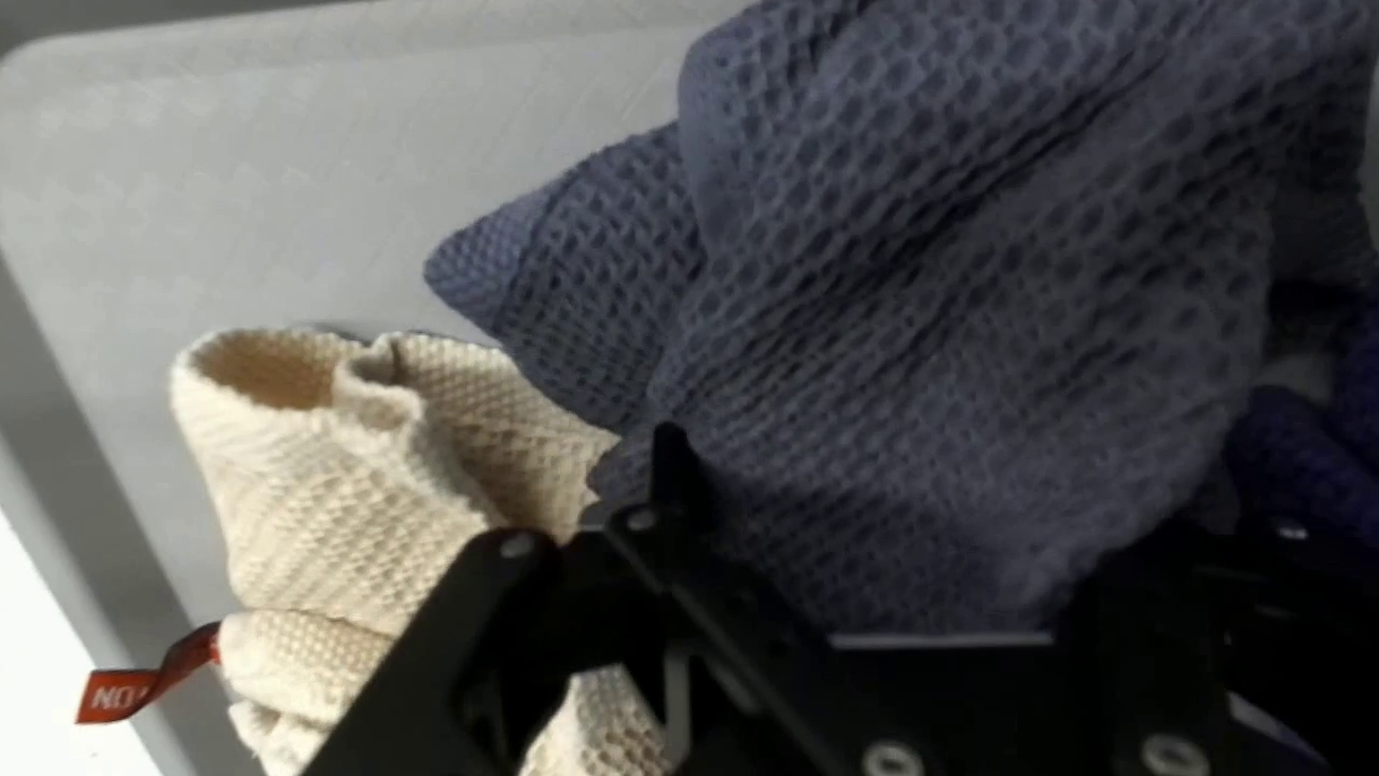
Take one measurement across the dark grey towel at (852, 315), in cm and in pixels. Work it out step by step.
Real size ≈ 13.2 cm
Edge pixels: (465, 315), (1268, 315)
Size in the image = 1268 - 465 = 803 px
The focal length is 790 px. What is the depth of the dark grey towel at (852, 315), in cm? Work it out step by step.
Distance = focal length × real size / size in the image = 790 × 13.2 / 803 = 13.0 cm
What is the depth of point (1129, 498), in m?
0.107
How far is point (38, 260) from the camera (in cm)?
17.9
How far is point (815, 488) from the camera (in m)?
0.124
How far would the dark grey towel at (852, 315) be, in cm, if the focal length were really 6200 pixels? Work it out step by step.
Distance = focal length × real size / size in the image = 6200 × 13.2 / 803 = 101.9 cm
